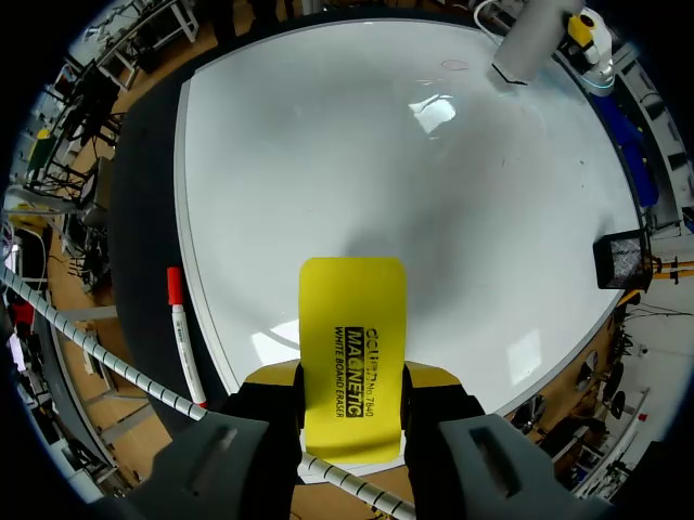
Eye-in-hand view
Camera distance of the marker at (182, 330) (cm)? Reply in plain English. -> Along the camera's viewing axis, the marker at (182, 330) is 17.3 cm out.
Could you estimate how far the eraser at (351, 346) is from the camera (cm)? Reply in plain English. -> The camera depth at the eraser at (351, 346) is 9.1 cm.
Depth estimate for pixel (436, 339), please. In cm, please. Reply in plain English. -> Along the camera's viewing axis, pixel (436, 339) is 18.0 cm out.
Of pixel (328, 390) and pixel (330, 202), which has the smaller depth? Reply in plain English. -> Looking at pixel (328, 390) and pixel (330, 202), what sits nearer the lens is pixel (328, 390).
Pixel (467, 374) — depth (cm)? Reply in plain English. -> In camera coordinates, pixel (467, 374) has a depth of 17.9 cm.
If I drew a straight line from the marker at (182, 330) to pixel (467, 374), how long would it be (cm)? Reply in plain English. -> The straight-line distance between the marker at (182, 330) and pixel (467, 374) is 27.9 cm.
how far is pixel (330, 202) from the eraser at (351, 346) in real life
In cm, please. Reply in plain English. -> The vector from the eraser at (351, 346) to pixel (330, 202) has a length of 12.8 cm.
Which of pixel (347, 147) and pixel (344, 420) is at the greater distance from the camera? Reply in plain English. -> Of pixel (347, 147) and pixel (344, 420), the more remote from the camera is pixel (347, 147).
